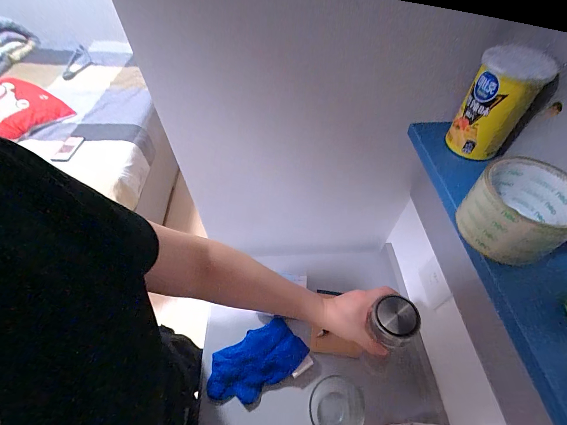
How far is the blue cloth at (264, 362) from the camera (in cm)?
59.9
